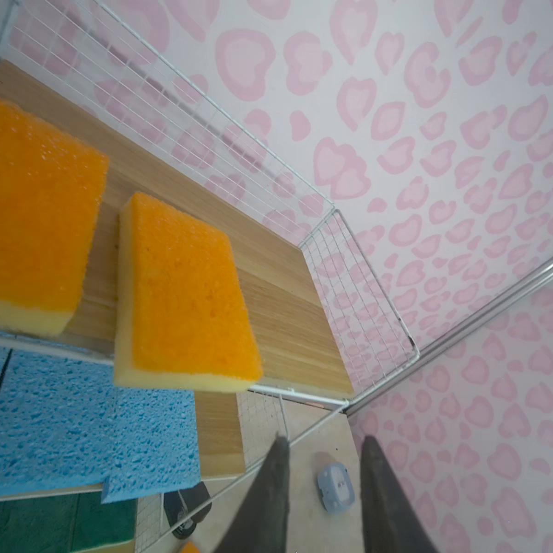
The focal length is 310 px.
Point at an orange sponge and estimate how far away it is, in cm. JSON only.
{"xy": [185, 340], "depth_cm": 15.3}
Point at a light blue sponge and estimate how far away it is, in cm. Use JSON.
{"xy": [50, 429], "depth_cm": 23.0}
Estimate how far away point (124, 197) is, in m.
0.213
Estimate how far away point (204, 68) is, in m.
0.366
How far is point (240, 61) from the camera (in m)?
0.372
